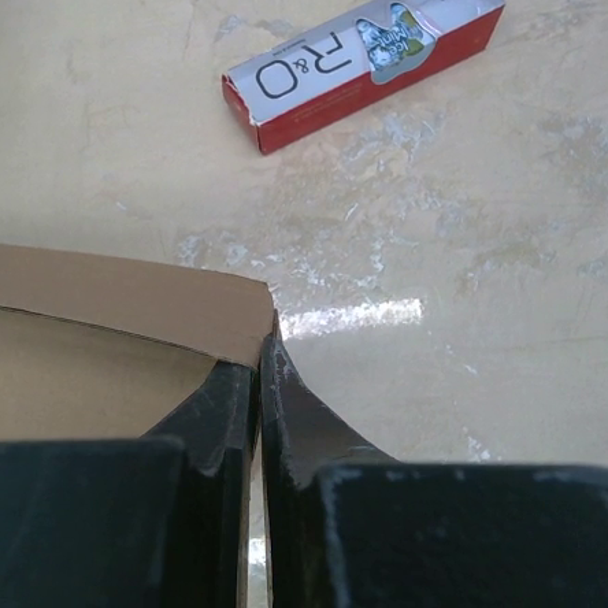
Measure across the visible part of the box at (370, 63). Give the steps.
True size ≈ 6.0 cm
Edge pixels: (346, 14), (386, 95)
Size in the image = √((386 − 346)² + (95 − 14)²) = 90 px
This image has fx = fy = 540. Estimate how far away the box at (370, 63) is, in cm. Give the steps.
Distance = focal length × true size / size in the image = 540 × 6.0 / 90 = 36.0 cm
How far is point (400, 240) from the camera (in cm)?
36.3
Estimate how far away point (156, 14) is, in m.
0.407
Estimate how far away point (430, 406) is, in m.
0.340
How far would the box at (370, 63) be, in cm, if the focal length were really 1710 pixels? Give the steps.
Distance = focal length × true size / size in the image = 1710 × 6.0 / 90 = 114.0 cm
